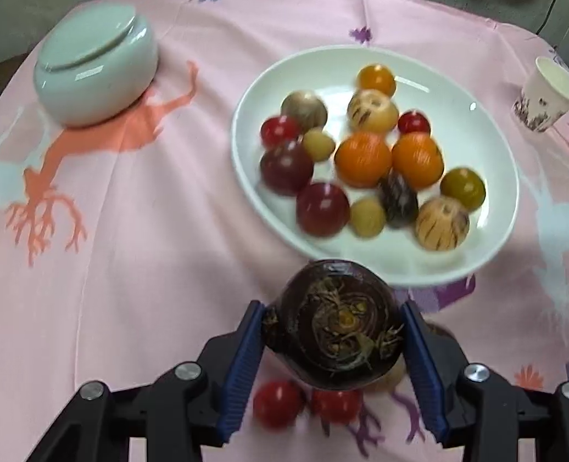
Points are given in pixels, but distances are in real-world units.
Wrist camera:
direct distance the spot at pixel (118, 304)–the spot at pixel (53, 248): 8 cm
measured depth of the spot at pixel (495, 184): 27 cm
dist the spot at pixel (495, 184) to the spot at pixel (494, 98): 16 cm
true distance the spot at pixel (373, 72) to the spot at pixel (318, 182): 15 cm
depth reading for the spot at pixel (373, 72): 29 cm
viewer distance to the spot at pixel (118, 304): 22 cm
